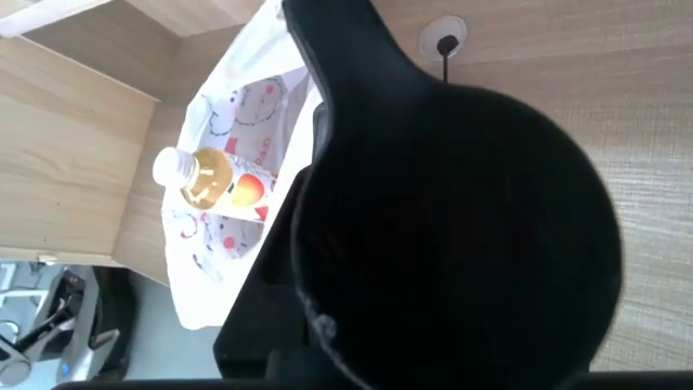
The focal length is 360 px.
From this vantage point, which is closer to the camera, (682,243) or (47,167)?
(682,243)

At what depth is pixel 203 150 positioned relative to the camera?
0.367 metres

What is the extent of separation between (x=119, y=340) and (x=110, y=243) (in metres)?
1.054

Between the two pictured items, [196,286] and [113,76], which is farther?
[113,76]

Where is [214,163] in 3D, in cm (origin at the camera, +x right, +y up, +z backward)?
(-13.3, 3.0, -36.0)

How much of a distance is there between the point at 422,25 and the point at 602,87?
0.216 metres

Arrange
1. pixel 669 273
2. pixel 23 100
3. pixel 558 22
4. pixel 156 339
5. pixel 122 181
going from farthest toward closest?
pixel 156 339 > pixel 122 181 > pixel 23 100 > pixel 558 22 > pixel 669 273

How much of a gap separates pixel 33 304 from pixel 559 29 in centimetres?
265.1

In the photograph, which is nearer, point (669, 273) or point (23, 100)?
point (669, 273)

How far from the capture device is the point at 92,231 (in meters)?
0.650

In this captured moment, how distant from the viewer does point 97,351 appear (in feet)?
4.541

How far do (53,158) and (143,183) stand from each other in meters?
0.141

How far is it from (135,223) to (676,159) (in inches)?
30.08

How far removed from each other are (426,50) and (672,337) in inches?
14.16

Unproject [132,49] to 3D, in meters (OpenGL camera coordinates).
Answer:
(-0.394, 0.265, -0.649)

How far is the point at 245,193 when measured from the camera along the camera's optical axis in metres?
0.384

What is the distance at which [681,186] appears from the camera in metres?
0.276

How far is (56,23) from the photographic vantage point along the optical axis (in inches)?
21.83

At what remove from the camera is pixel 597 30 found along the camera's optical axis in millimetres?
337

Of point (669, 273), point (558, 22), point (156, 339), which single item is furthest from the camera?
point (156, 339)

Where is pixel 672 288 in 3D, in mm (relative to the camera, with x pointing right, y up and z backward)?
(247, -73, -264)

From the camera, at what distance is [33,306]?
1.943 metres

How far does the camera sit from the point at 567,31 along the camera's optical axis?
1.152ft
